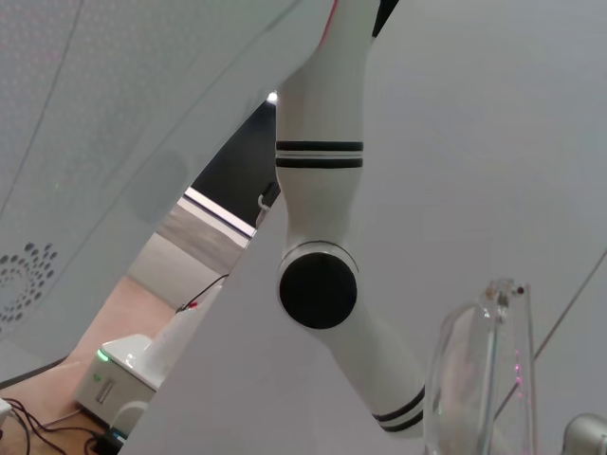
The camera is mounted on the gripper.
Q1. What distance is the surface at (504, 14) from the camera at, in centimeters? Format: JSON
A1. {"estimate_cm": 74.5}

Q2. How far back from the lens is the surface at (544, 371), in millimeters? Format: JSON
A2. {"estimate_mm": 709}

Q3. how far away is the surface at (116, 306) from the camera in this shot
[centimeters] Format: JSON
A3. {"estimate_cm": 339.4}

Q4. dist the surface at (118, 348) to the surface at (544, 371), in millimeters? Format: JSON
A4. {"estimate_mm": 1812}

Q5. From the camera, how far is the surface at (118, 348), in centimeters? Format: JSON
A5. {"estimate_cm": 218.5}

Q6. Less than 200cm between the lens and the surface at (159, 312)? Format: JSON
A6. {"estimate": false}

